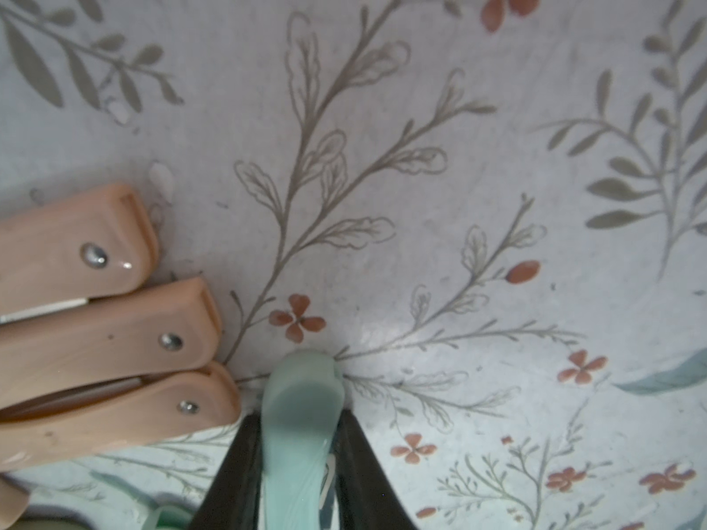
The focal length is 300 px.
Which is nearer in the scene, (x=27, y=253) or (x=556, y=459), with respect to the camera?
(x=27, y=253)

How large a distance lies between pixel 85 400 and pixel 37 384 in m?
0.012

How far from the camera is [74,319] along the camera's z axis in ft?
0.204

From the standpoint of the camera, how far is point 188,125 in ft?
0.186

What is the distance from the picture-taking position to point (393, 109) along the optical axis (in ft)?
0.203

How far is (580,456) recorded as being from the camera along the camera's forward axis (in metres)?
0.115

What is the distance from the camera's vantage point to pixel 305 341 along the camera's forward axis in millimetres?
82

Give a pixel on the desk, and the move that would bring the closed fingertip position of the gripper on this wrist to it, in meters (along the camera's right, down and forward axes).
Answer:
(499, 137), offset (0.045, -0.075, -0.027)

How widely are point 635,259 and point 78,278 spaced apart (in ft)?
0.433

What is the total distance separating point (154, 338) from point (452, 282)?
0.248 feet

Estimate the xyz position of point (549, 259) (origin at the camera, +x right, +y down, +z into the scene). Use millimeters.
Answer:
(47, -1, 81)

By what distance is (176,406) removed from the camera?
0.075 metres

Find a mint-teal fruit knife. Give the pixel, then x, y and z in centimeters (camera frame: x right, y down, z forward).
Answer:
(302, 391), at (-1.4, 3.2, 7.9)

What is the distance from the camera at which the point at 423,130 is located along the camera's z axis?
0.212 feet

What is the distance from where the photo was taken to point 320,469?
88mm

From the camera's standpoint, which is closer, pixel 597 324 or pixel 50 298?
pixel 50 298

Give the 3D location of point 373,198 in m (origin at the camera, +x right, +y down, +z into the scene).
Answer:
(0.004, -0.014, 0.069)

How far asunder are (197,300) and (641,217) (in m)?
0.104

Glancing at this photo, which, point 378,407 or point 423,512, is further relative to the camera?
point 423,512
